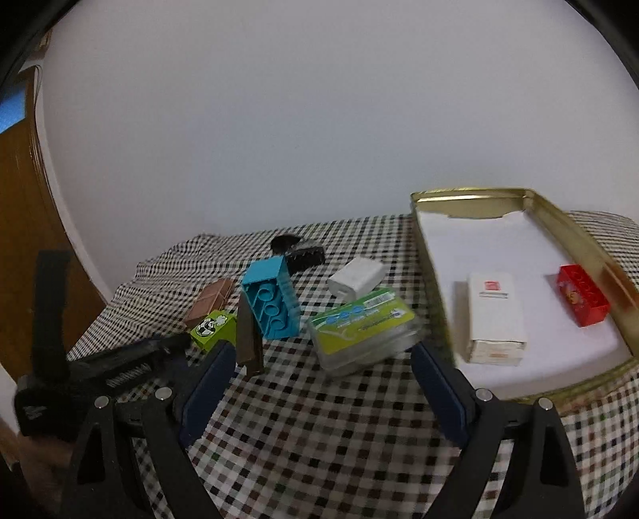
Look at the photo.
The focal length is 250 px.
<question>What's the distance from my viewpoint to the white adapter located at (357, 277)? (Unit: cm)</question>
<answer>22.8 centimeters</answer>
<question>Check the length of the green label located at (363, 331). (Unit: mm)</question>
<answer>75 millimeters</answer>
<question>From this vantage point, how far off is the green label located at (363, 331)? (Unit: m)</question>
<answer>0.162 meters</answer>
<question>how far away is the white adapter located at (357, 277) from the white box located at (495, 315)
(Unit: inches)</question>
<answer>5.0 inches</answer>
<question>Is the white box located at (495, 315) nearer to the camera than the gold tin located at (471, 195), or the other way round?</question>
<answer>the white box</answer>
